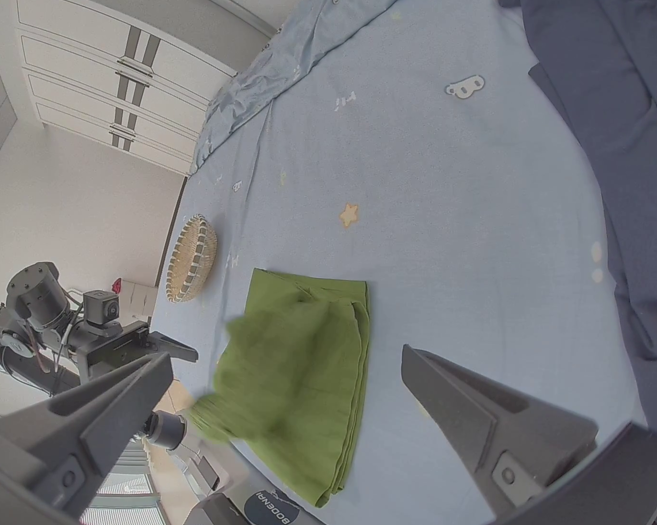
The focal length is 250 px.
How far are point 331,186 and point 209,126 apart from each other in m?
0.921

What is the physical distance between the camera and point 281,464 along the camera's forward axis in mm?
273

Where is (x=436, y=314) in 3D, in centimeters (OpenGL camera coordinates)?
(10.9, -5.3, -24.4)

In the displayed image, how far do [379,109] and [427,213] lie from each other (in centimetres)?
20.1

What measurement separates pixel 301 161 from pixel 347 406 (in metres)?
0.423

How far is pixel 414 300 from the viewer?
10.40 inches

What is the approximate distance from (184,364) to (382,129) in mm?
781

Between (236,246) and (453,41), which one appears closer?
(453,41)

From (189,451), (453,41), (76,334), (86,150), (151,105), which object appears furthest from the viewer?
(86,150)

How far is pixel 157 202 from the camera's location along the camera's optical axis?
277.1 cm

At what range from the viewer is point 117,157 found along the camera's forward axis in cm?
229.9

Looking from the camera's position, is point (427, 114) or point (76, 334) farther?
point (427, 114)

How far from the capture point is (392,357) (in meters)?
0.264

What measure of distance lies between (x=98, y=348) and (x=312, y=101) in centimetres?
59.3

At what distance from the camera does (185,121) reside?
1.446m

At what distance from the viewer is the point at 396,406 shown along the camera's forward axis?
24.5 cm

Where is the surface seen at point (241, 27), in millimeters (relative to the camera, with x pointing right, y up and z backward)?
(-482, 1476, -1077)

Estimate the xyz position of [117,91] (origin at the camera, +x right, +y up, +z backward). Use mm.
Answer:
(-1392, 1152, -1043)

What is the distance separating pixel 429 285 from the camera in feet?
0.841

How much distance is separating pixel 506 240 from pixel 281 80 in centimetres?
70.6

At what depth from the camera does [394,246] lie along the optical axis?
295 millimetres

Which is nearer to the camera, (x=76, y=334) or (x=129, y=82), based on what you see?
(x=76, y=334)

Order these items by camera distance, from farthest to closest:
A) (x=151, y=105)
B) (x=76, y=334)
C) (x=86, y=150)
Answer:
(x=86, y=150) → (x=151, y=105) → (x=76, y=334)
